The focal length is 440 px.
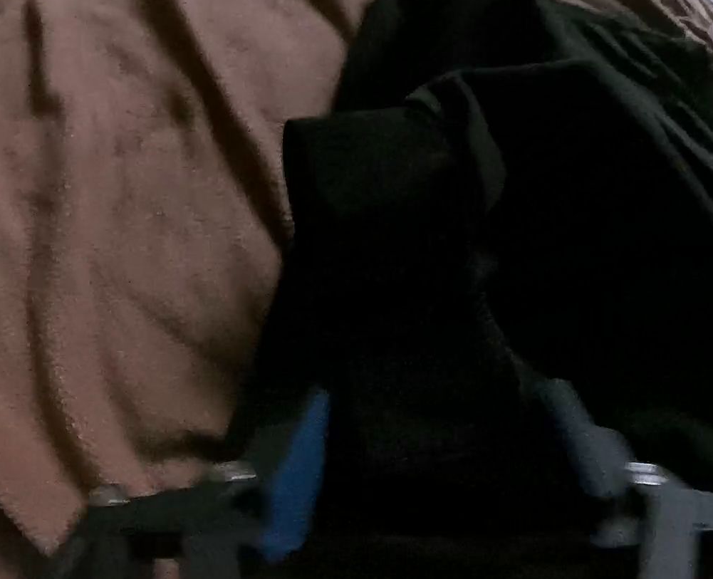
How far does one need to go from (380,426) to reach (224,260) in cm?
6.8

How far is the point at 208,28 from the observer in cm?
15.6

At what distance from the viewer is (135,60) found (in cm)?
14.6

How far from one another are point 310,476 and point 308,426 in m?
0.011

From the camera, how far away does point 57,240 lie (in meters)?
0.115

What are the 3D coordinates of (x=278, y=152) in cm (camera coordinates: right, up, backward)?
(-2.8, 4.7, -14.6)

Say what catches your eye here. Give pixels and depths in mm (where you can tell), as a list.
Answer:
- rumpled brown bedspread (96, 149): 129 mm
- black garment (609, 221)

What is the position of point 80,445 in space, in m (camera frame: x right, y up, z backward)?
(-0.078, -0.043, -0.099)

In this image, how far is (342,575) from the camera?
0.315 feet

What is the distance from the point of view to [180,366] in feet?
0.389

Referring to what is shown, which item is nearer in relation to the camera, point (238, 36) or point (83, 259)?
point (83, 259)

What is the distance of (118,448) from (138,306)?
0.136ft

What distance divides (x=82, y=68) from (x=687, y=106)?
348 mm

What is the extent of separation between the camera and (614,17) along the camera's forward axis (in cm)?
23.3

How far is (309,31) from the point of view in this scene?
0.174 m

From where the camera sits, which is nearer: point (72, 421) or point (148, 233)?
point (72, 421)

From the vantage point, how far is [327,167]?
116mm

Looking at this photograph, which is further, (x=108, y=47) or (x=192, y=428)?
(x=108, y=47)
